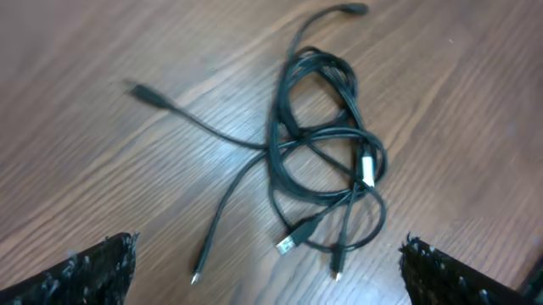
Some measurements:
What's the range from the camera to pixel [115, 136]?
Approximately 24.7 cm.
the camera and pixel [529, 51] more than 70 cm apart? (Y/N)
N.
What's the distance to pixel [92, 203] from the camera position?
23.6 cm or so.
How far away from the viewer does pixel [164, 176] sit?
Its depth is about 24.7 cm.
how far away is pixel [164, 176] from pixel [225, 225]
Best guess: 7.0 cm.
